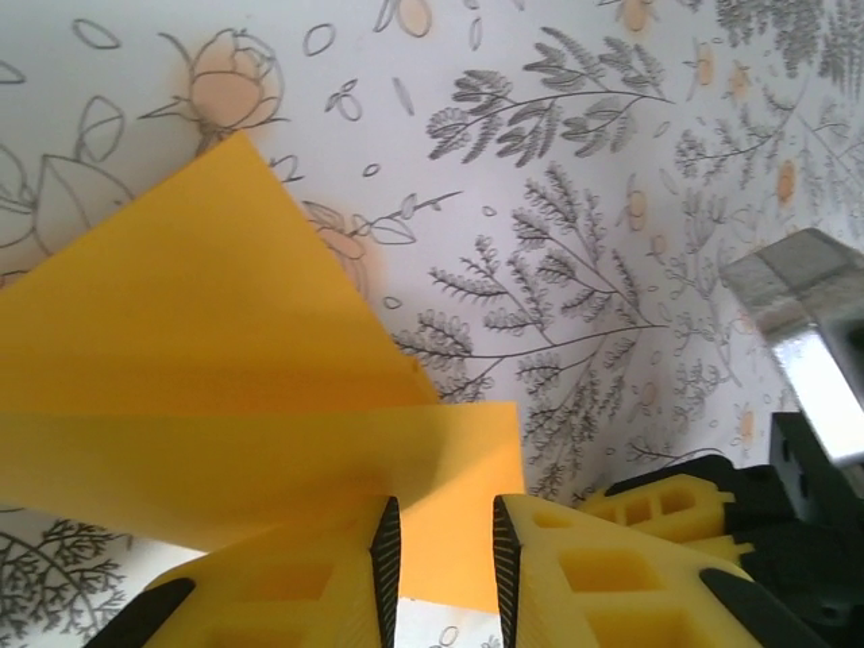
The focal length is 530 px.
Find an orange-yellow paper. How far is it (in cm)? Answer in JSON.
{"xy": [205, 303], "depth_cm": 9.5}
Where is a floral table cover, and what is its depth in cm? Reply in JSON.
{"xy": [532, 176], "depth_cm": 14.7}
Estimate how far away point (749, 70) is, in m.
0.220
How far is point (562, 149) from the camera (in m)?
0.153
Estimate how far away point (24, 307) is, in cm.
8.0
